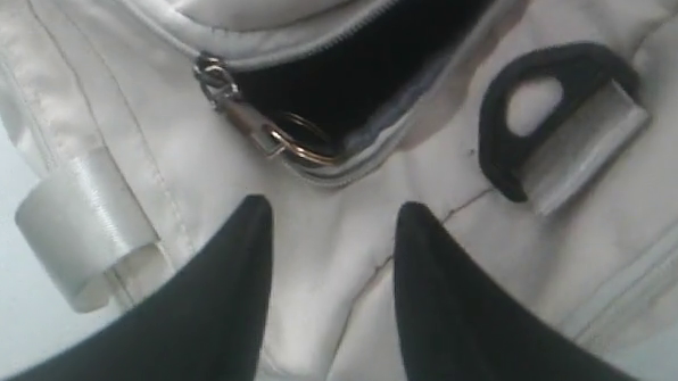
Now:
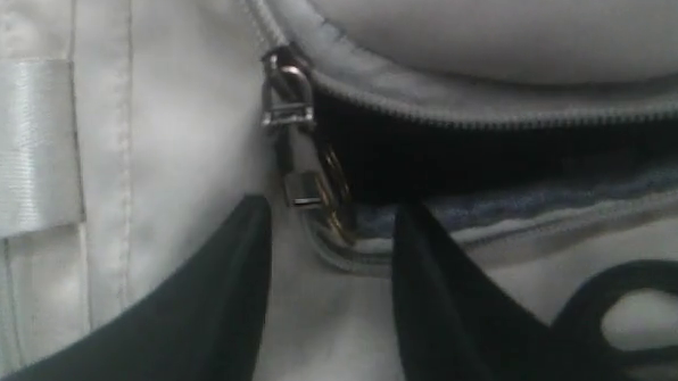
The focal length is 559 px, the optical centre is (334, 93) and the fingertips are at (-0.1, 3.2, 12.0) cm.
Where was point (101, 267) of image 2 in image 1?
[178, 258]
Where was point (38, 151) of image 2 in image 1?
[108, 206]
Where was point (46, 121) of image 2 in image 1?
[105, 186]
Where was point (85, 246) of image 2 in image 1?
[166, 253]
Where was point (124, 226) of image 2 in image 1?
[180, 227]
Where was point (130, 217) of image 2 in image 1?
[181, 219]
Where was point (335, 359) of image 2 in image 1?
[346, 247]
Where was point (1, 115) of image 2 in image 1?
[76, 193]
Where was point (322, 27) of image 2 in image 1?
[214, 33]
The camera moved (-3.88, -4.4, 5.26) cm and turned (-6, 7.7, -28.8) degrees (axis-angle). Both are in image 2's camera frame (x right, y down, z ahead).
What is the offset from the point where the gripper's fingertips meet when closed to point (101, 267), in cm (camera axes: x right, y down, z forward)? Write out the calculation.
Match in image 1: (178, 258)
Lens distortion: small
With the camera's turn undone = (178, 258) rotated by (6, -7.7, 28.8) degrees = (51, 89)
Shift in y = 89 - 267 = -178 px
Pixels from centre = 89 - 93 = -4 px
Depth = (focal length · move down - pixels from centre · move ahead) / shift = (559 · (-4.4) - (-4) · 5.26) / (-178) = (-2459.6 - (-21.04)) / (-178) = -2438.56 / (-178) = 13.7 cm
Right of the camera = (x - centre x) · depth / focal length = (101 - 334) · 13.7 / 559 = -5.7 cm
Down from the camera = (y - centre y) · depth / focal length = (267 - 93) · 13.7 / 559 = 4.3 cm
Offset = (right, down, depth) - fingertips = (-5.7, 4.3, 13.7) - (-0.1, 3.2, 12.0) = (-5.6, 1.1, 1.7) cm
Would the fingertips close on that exact spot? no
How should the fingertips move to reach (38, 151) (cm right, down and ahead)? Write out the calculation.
Match in image 1: (108, 206)
Lens distortion: small
With the camera's turn undone = (108, 206) rotated by (6, -7.7, 28.8) degrees = (5, 5)
Shift in y = 5 - 151 = -146 px
Pixels from centre = 5 - 93 = -88 px
Depth = (focal length · move down - pixels from centre · move ahead) / shift = (559 · (-4.4) - (-88) · 5.26) / (-146) = (-2459.6 - (-462.88)) / (-146) = -1996.72 / (-146) = 13.7 cm
Right of the camera = (x - centre x) · depth / focal length = (38 - 334) · 13.7 / 559 = -7.3 cm
Down from the camera = (y - centre y) · depth / focal length = (151 - 93) · 13.7 / 559 = 1.4 cm
Offset = (right, down, depth) - fingertips = (-7.3, 1.4, 13.7) - (-0.1, 3.2, 12.0) = (-7.2, -1.8, 1.7) cm
Would the fingertips close on that exact spot? no
